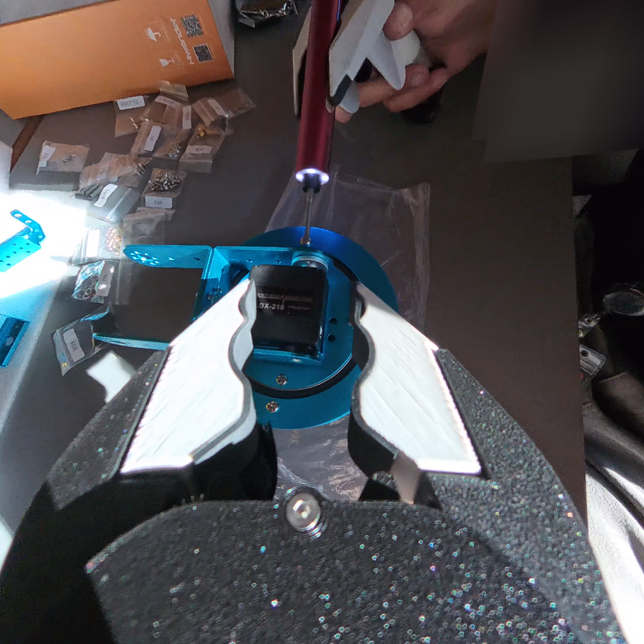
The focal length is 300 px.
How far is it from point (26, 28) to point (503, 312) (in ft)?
1.666

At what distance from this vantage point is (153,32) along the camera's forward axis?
0.942ft

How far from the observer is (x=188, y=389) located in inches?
3.06

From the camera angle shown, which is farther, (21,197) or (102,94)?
(102,94)

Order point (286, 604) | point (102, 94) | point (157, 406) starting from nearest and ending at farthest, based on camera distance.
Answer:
1. point (286, 604)
2. point (157, 406)
3. point (102, 94)

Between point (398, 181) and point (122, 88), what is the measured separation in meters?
0.336

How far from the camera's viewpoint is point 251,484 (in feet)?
0.657

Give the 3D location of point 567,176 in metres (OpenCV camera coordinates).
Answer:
(0.211, -0.128, 0.273)

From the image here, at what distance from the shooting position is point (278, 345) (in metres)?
0.150

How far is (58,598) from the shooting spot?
4.3 centimetres

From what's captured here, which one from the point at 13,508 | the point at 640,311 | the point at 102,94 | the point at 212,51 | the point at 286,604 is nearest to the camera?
the point at 286,604

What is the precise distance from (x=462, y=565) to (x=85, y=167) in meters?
0.440

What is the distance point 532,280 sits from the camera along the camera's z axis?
248 mm

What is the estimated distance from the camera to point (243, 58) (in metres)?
0.349

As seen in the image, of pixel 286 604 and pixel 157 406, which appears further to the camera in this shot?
pixel 157 406

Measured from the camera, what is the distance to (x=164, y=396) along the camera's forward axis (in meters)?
0.075

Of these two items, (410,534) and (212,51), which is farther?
(212,51)

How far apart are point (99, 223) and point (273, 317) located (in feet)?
0.899

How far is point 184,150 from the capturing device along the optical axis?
0.315 meters

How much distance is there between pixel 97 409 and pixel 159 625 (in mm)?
262

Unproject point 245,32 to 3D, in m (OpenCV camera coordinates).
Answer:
(-0.096, -0.360, 0.362)

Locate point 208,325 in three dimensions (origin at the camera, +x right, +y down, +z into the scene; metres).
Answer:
(-0.039, 0.001, 0.101)

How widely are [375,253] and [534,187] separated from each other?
0.494 ft
